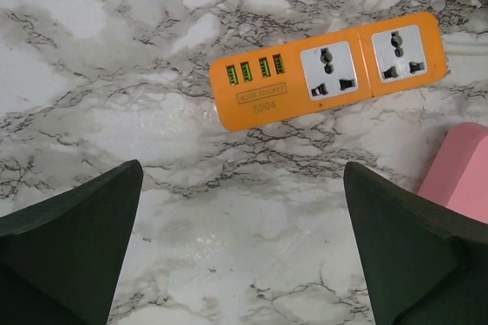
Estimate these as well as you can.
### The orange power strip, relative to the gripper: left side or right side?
right

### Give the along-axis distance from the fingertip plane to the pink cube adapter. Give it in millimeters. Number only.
35

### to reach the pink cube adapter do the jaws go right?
Yes.

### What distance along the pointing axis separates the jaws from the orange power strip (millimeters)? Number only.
96

